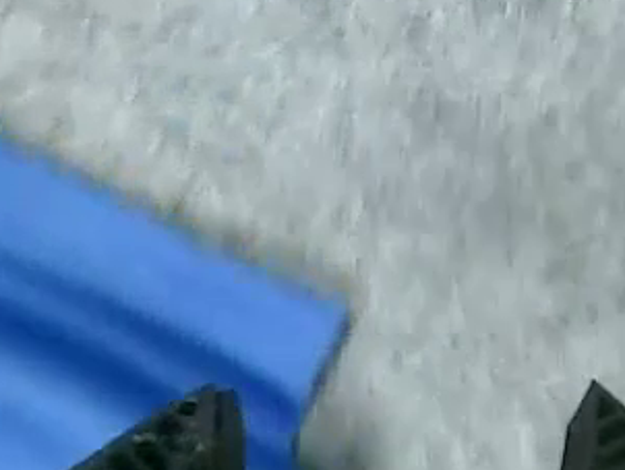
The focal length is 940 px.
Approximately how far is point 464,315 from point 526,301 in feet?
0.036

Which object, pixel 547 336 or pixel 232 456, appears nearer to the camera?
pixel 232 456

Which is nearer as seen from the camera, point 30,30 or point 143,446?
point 143,446

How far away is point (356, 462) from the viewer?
17.4cm

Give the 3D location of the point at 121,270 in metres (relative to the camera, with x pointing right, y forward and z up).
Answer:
(-0.034, 0.166, -0.006)

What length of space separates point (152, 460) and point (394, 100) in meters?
0.071

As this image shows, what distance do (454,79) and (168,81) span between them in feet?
0.153

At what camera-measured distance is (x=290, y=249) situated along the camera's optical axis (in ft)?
0.536

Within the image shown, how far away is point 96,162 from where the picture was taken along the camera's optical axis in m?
0.161

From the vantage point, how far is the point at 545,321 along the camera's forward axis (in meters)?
0.165

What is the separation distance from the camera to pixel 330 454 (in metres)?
0.174

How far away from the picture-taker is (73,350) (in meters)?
0.169

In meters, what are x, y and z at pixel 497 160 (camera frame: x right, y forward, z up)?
(0.031, 0.157, 0.012)

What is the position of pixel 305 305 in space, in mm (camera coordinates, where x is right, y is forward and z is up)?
(-1, 166, -12)

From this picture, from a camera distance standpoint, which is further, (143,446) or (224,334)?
(224,334)

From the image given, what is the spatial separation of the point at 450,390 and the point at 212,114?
0.065 meters

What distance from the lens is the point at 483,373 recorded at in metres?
0.168

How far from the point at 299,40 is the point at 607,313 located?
7.0cm

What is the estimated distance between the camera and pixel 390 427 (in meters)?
0.172

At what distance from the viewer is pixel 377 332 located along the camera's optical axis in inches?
6.57

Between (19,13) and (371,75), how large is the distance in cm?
5.8
